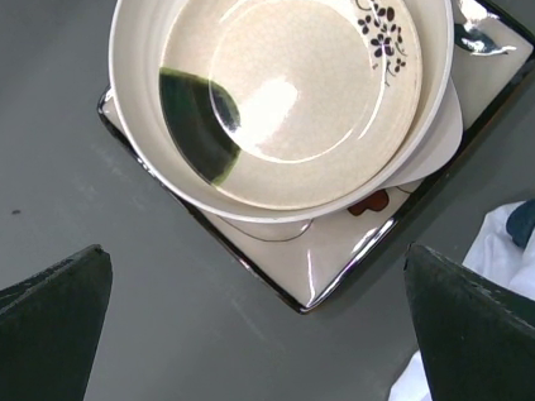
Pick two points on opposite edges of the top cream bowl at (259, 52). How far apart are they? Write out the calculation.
Real span ≈ 19.6 cm
Edge pixels: (109, 52), (450, 52)
Span in pixels = 450 - 109 = 341 px
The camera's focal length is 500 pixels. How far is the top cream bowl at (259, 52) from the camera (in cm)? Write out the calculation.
Depth = focal length × real span / span in pixels = 500 × 19.6 / 341 = 28.7 cm
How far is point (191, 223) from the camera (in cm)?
34.4
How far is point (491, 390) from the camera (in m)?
0.09
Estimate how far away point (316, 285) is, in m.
0.30
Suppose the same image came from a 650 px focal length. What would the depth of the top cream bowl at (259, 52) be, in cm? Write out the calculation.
Depth = focal length × real span / span in pixels = 650 × 19.6 / 341 = 37.4 cm
